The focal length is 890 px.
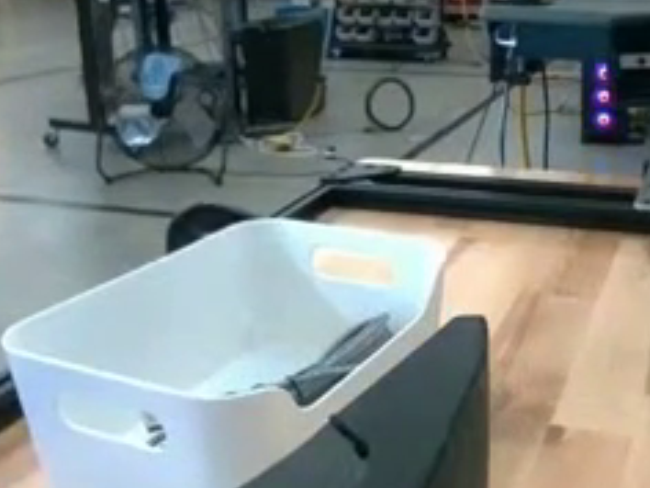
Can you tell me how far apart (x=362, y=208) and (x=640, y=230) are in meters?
0.229

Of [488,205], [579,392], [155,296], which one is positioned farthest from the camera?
[488,205]

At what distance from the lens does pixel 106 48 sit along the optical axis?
11.378 ft

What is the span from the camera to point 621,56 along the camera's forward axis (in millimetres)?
569

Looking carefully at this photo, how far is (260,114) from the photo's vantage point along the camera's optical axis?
3.631 metres

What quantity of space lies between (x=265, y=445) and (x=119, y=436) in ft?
0.197

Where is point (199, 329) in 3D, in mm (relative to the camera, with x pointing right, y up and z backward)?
(-64, -45, -501)

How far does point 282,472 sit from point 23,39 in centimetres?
495.5

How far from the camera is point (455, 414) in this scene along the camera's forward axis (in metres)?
0.077

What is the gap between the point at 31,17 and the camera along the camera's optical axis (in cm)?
490.8

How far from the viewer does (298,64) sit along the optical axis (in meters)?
3.590

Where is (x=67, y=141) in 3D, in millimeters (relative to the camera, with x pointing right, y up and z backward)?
(-978, 404, -3708)

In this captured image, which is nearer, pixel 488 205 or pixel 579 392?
pixel 579 392

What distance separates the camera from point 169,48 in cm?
351.9

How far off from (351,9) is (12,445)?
3.752 meters

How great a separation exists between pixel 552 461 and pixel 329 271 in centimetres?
18.8

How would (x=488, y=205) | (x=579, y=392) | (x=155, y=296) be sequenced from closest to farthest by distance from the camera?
(x=579, y=392) < (x=155, y=296) < (x=488, y=205)

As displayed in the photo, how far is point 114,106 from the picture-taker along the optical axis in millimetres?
3599

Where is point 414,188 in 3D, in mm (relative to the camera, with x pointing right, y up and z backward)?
(74, 45, -725)

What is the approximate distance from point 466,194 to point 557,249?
0.406ft

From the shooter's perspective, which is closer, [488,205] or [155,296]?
[155,296]

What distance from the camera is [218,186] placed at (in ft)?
10.035
